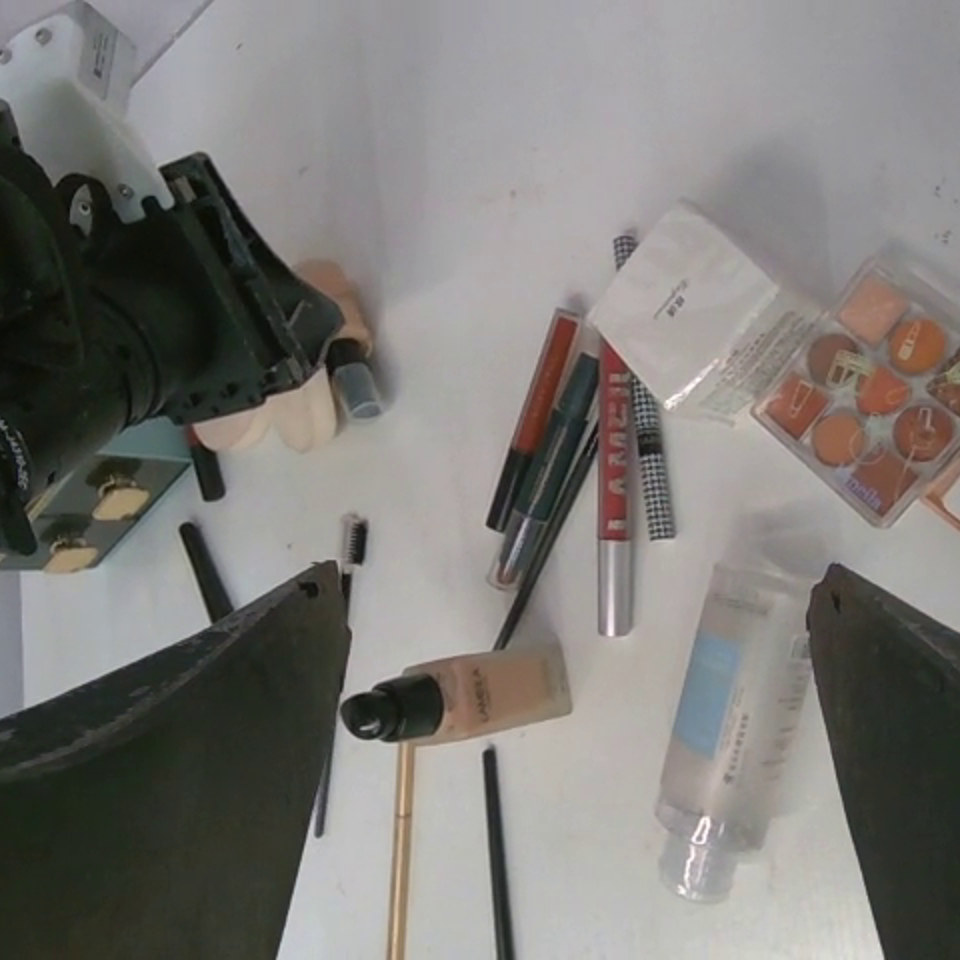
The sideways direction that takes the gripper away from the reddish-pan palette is left.
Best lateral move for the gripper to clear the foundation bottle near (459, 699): right.
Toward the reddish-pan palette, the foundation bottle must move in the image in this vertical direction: up.
